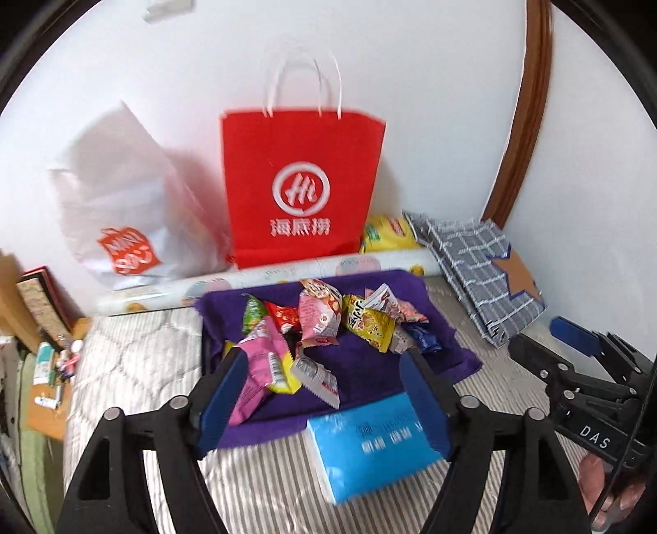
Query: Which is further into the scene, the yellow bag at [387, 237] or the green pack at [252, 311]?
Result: yellow bag
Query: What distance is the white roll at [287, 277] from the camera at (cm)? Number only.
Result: 38.0
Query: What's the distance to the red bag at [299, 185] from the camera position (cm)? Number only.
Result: 34.8
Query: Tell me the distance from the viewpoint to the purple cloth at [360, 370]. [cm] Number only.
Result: 30.9
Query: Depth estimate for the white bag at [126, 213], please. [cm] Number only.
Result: 24.8
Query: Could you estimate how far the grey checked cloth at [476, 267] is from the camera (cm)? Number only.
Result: 45.3
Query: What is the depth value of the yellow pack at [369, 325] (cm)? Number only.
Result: 31.5
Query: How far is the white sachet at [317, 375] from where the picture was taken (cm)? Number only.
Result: 24.5
